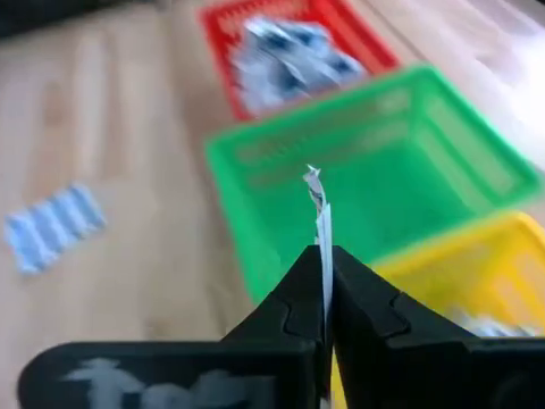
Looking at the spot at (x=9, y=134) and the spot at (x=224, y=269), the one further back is the spot at (x=9, y=134).
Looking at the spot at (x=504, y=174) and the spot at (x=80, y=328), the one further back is the spot at (x=80, y=328).
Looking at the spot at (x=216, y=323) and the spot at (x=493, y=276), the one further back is the spot at (x=216, y=323).
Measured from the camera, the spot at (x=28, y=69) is 425 mm away.
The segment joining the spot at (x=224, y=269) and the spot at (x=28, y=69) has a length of 357 mm.
